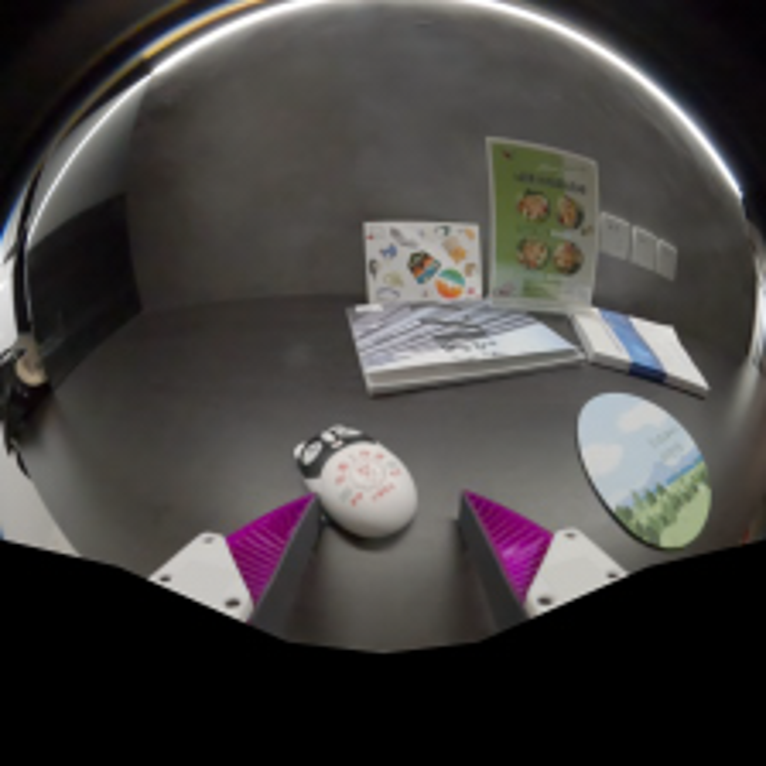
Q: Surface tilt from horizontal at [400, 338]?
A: 1 deg
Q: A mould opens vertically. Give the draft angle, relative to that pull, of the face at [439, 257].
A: 16 deg
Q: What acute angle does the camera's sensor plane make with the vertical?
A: 34 deg
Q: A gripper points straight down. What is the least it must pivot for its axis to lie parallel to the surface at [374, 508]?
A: 57 deg
